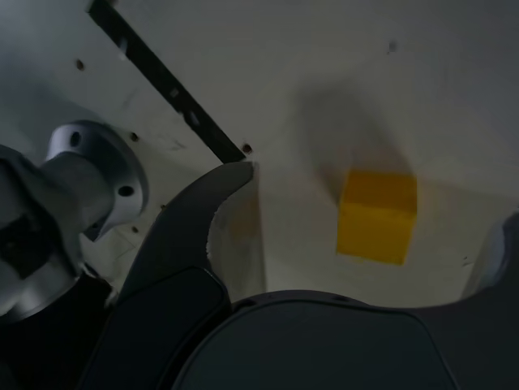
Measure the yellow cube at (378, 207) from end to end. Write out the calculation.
Real span ≈ 5.3 cm
Edges: (371, 259), (383, 173)
Span in pixels = sqrt((383 - 371)^2 + (259 - 173)^2) = 87 px
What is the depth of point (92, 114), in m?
0.271
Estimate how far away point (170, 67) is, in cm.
21.9
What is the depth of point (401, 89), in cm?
17.3
